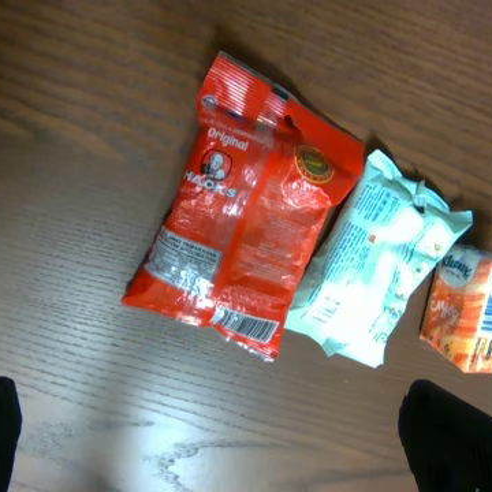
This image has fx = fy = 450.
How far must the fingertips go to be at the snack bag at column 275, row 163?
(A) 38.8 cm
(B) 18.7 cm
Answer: (B)
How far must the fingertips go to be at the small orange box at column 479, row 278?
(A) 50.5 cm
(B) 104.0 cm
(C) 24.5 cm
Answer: (C)
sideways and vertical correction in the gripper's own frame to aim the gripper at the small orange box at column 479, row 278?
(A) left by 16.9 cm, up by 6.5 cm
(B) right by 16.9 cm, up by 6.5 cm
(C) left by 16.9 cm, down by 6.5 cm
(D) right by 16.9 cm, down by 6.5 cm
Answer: (D)
